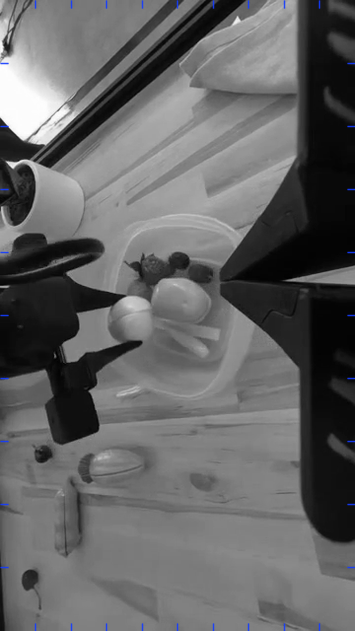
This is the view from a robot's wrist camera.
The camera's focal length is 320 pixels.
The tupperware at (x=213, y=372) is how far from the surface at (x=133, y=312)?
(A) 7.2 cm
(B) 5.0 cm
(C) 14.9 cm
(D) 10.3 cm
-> D
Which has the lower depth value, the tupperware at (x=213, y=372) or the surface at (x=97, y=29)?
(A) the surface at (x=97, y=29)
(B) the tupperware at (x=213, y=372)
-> B
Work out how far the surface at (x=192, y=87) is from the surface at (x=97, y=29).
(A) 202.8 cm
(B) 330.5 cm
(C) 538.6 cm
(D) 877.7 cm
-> A
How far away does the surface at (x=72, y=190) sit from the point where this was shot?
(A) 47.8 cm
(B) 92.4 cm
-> A
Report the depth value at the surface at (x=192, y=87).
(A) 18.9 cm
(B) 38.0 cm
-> B
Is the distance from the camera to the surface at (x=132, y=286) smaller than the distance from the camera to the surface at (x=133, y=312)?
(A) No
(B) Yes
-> A
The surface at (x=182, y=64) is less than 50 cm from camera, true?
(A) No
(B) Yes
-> B
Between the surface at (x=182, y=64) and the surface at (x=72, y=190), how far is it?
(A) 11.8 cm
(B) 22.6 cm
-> B
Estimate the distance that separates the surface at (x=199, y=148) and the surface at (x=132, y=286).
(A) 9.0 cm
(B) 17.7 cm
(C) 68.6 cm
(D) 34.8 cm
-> B
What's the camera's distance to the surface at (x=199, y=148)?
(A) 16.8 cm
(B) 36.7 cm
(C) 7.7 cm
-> B
